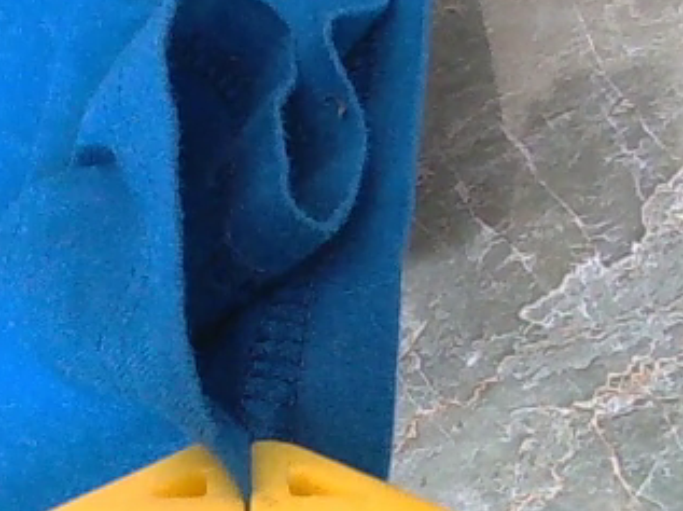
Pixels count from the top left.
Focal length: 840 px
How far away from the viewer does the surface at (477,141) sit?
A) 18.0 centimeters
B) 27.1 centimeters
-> A)
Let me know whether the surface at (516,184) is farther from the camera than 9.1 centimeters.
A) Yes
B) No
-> A)
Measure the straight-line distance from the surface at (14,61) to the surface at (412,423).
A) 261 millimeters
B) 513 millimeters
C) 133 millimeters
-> C)
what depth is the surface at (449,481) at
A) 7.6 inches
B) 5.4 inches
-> A)
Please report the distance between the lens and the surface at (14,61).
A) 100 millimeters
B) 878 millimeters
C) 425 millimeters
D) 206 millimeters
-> D)
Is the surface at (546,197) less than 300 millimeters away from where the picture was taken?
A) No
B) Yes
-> B)
